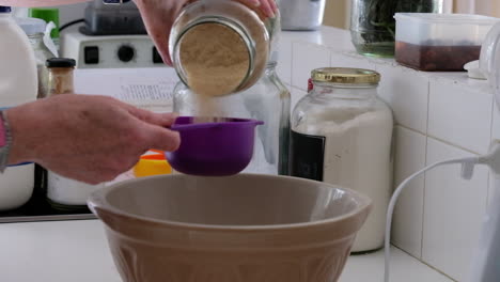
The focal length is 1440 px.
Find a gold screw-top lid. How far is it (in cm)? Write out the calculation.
Position in the image: (345, 76)
Endpoints: (311, 74), (379, 77)
Size in the image = √((379 − 311)² + (77 − 74)²) = 68 px
True size ≈ 9.1 cm
Distance from the camera = focal length × true size / size in the image = 1440 × 9.1 / 68 = 192.7 cm
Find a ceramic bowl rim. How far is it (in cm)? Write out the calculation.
Position in the image: (199, 226)
Endpoints: (88, 203), (370, 207)
Size in the image = √((370 − 88)² + (207 − 203)²) = 282 px
True size ≈ 30.7 cm
Distance from the camera = focal length × true size / size in the image = 1440 × 30.7 / 282 = 156.8 cm
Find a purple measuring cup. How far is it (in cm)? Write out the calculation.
Position in the image: (213, 145)
Endpoints: (166, 152), (253, 139)
Size in the image = √((253 − 166)² + (152 − 139)²) = 88 px
True size ≈ 10.1 cm
Distance from the camera = focal length × true size / size in the image = 1440 × 10.1 / 88 = 165.3 cm
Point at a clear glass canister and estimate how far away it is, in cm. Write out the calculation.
Position in the image: (345, 142)
Endpoints: (326, 69), (375, 249)
Size in the image = √((375 − 326)² + (249 − 69)²) = 187 px
True size ≈ 24.9 cm
Distance from the camera = focal length × true size / size in the image = 1440 × 24.9 / 187 = 191.7 cm
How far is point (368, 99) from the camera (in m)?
1.93
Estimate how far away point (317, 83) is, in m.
1.96
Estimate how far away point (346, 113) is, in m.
1.92
